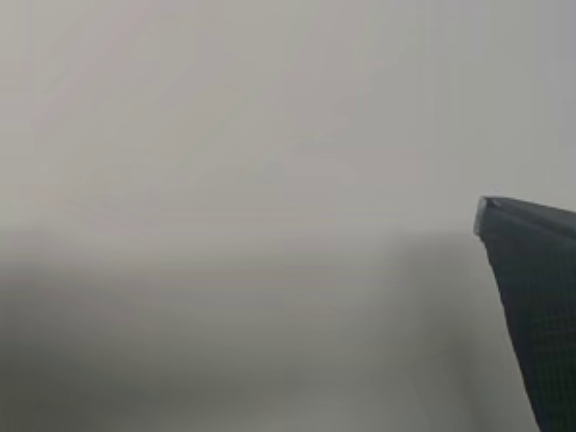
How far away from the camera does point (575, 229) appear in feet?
0.28

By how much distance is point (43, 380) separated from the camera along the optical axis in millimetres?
95

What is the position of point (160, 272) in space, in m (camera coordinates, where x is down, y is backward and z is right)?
(0.008, -0.108, -0.018)

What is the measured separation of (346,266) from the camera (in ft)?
0.37

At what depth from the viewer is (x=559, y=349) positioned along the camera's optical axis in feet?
0.29

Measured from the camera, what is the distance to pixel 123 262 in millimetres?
107

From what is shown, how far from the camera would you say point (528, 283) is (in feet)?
0.31

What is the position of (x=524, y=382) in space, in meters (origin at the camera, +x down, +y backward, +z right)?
(0.021, -0.107, 0.030)

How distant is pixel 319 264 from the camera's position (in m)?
0.11

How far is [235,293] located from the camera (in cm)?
10.9

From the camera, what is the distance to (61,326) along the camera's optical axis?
0.10m

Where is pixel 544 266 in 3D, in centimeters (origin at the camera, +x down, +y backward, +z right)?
(0.5, -9.1, 2.8)
